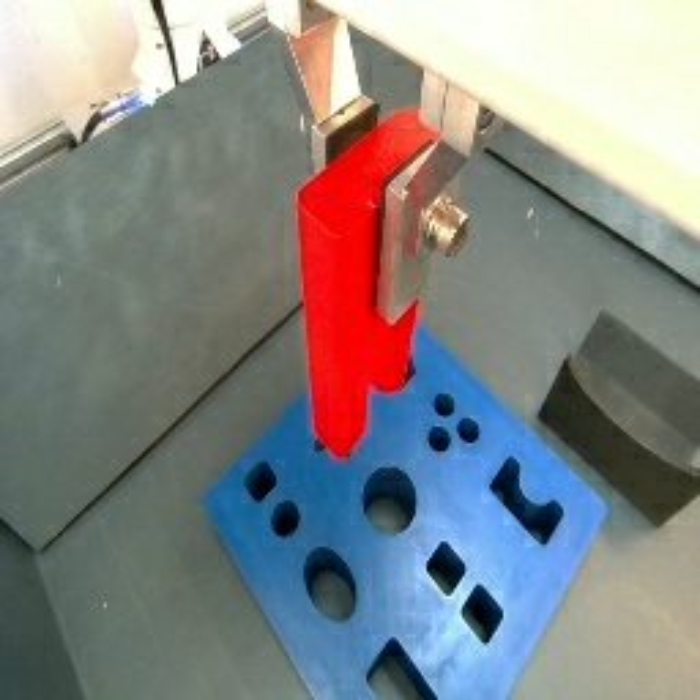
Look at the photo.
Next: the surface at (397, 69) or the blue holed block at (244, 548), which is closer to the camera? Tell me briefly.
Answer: Going with the blue holed block at (244, 548).
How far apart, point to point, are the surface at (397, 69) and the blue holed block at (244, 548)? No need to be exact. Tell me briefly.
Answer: Close to 46 centimetres.
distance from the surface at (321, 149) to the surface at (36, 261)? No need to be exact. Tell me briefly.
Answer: Looks like 34 centimetres.
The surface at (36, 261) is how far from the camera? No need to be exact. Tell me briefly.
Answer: It's about 36 centimetres away.
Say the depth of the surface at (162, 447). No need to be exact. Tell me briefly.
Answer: The camera is 42 centimetres from the surface at (162, 447).
